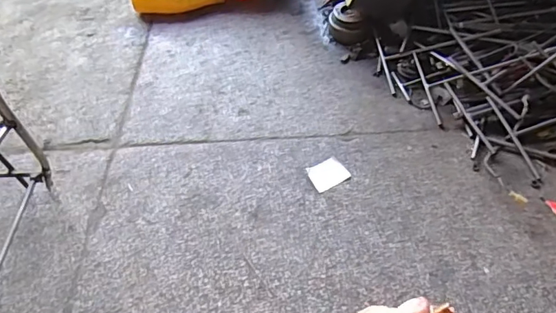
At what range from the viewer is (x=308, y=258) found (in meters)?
0.803

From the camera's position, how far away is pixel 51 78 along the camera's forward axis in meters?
1.146

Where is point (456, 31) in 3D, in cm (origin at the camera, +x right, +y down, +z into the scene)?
(42.3, -29.5, 110.6)

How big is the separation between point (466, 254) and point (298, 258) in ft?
0.934

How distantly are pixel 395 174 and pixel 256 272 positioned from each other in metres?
0.330

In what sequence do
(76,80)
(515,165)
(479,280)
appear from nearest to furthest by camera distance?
(479,280)
(515,165)
(76,80)

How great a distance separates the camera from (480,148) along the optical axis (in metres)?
0.927

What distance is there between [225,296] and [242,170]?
0.255 meters

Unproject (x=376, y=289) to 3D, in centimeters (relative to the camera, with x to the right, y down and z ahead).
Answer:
(15.8, 21.3, 76.2)

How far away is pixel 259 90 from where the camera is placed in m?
1.087

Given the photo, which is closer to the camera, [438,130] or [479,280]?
[479,280]

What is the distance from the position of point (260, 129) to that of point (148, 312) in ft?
1.390

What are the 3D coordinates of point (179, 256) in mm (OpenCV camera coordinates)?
(-166, 170, 814)

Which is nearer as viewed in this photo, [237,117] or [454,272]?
[454,272]

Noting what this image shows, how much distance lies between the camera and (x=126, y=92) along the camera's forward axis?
1.101m

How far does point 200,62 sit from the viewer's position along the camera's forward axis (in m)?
1.164

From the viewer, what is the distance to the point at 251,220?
0.856 meters

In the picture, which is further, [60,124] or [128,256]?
[60,124]

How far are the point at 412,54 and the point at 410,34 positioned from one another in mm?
65

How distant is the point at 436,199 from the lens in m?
0.871

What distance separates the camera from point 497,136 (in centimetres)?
93.7

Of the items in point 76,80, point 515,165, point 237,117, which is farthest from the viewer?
point 76,80

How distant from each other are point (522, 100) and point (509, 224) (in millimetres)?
291
